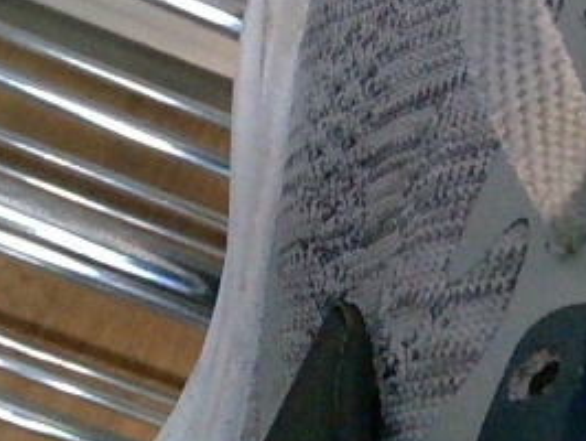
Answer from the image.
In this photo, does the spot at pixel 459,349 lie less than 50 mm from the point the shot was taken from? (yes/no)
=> No
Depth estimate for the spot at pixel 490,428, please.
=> 70 mm
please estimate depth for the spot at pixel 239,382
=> 119 mm
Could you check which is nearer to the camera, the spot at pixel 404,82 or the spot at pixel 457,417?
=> The spot at pixel 457,417
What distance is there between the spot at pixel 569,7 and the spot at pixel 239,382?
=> 64 mm
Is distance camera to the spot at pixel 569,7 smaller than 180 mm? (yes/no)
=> Yes
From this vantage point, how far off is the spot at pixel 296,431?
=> 77 mm
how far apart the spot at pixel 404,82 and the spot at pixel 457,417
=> 45 mm
